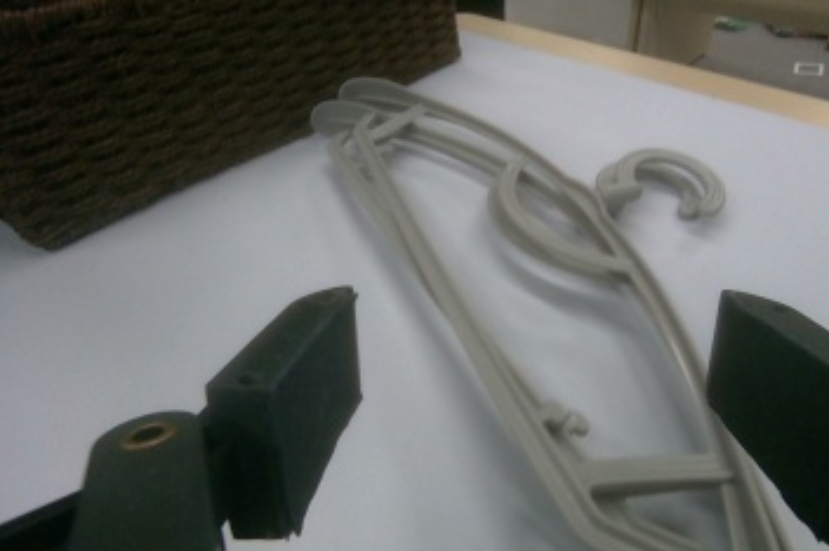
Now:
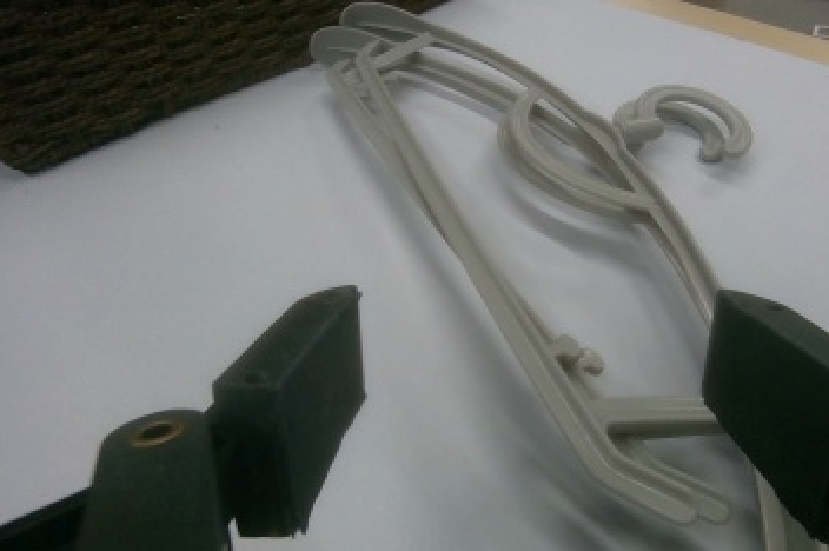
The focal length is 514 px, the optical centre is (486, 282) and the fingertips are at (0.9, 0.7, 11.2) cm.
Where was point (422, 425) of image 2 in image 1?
[420, 486]
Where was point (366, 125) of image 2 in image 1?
[362, 193]
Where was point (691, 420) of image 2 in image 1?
[675, 479]
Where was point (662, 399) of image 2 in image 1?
[647, 459]
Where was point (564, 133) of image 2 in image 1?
[548, 196]
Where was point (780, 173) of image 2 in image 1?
[755, 228]
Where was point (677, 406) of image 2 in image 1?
[661, 466]
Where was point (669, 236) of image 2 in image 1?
[648, 297]
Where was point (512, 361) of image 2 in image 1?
[501, 423]
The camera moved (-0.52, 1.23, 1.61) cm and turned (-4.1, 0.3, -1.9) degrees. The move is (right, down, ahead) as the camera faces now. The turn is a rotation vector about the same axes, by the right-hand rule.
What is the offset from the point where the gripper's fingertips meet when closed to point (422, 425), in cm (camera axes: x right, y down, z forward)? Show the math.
Same point in image 1: (420, 486)
Lens distortion: small, but there's too little parallax to triangulate reliably
Depth ~ 18.7 cm
Right of the camera = (x - centre x) * depth / focal length = (422 - 486) * 18.7 / 514 = -2.3 cm
Down from the camera = (y - centre y) * depth / focal length = (425 - 282) * 18.7 / 514 = 5.2 cm
Offset = (right, down, depth) - fingertips = (-2.3, 5.2, 18.7) - (0.9, 0.7, 11.2) = (-3.2, 4.5, 7.5) cm
Between the fingers? no
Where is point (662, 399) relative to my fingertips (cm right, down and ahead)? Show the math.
Same point in image 1: (647, 459)
Lens distortion: small
Without the rotation = (647, 459) rotated by (4.1, -0.3, 1.9) degrees = (635, 424)
Shift in x = 635 - 662 = -27 px
Pixels from centre = 635 - 486 = 149 px
Depth = (focal length * move right - pixels from centre * move ahead) / shift = (514 * (-0.52) - 149 * 1.61) / (-27) = (-267.28 - 239.89) / (-27) = -507.17 / (-27) = 18.8 cm
Right of the camera = (x - centre x) * depth / focal length = (662 - 486) * 18.8 / 514 = 6.4 cm
Down from the camera = (y - centre y) * depth / focal length = (399 - 282) * 18.8 / 514 = 4.3 cm
Offset = (right, down, depth) - fingertips = (6.4, 4.3, 18.8) - (0.9, 0.7, 11.2) = (5.5, 3.6, 7.6) cm
Between the fingers? no
